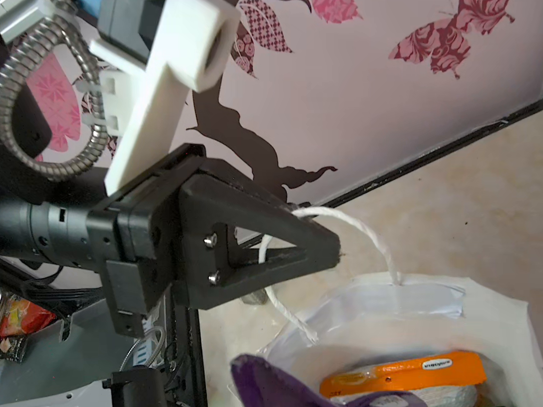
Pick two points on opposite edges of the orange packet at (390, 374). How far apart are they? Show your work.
Real size ~ 13.0 cm
Edge pixels: (323, 380), (482, 366)
Size in the image = sqrt((482 - 323)**2 + (380 - 366)**2) = 160 px
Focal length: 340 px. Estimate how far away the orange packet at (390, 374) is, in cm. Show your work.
Distance from the camera = focal length * real size / size in the image = 340 * 13.0 / 160 = 27.6 cm
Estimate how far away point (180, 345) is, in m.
0.573
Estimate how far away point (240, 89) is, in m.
0.490
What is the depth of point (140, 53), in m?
0.133
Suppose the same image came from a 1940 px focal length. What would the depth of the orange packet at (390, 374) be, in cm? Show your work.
Distance from the camera = focal length * real size / size in the image = 1940 * 13.0 / 160 = 157.6 cm
